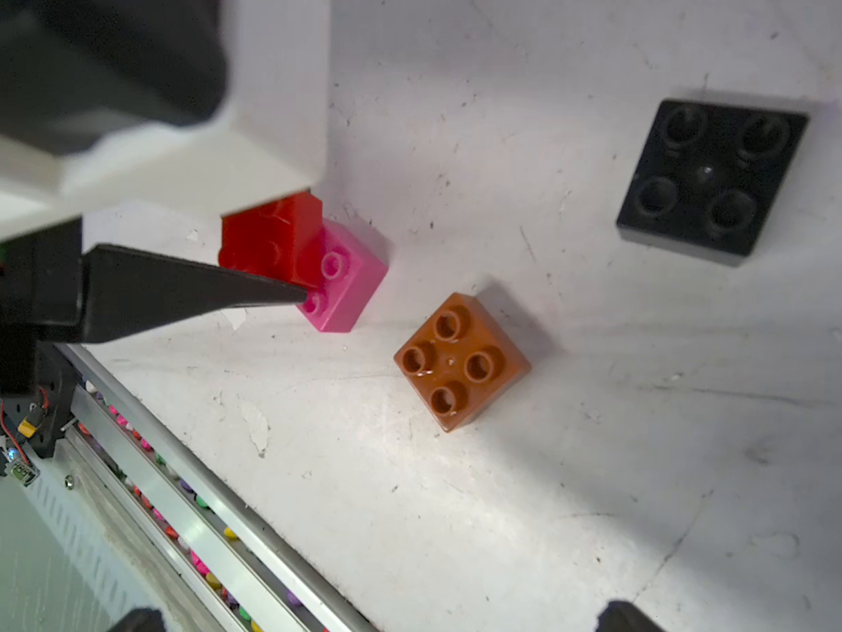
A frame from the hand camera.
What's the length of the vector from the orange-brown brick at column 460, row 359 to the pink brick at column 354, row 270? A rough figure will do.
~5 cm
width of the orange-brown brick at column 460, row 359? A rough figure will do.
~3 cm
